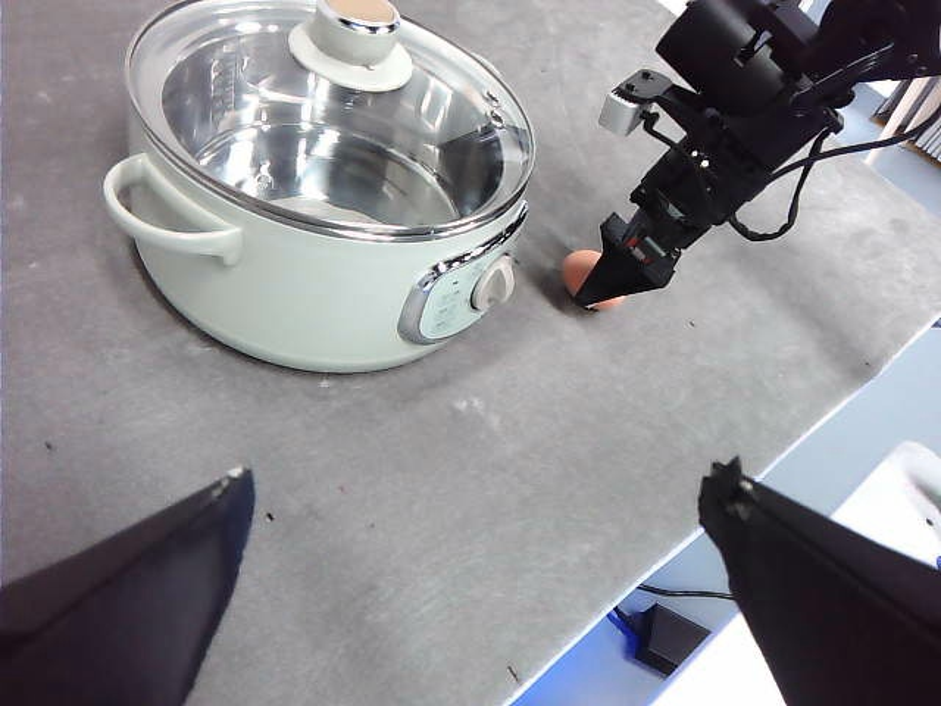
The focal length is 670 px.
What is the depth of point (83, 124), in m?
0.525
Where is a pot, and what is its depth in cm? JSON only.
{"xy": [403, 147], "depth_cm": 50.6}
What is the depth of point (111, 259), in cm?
45.2
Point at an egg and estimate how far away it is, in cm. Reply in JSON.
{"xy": [577, 265], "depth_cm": 55.0}
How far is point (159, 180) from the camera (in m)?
0.344
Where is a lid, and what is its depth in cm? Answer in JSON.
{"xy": [240, 84], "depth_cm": 43.5}
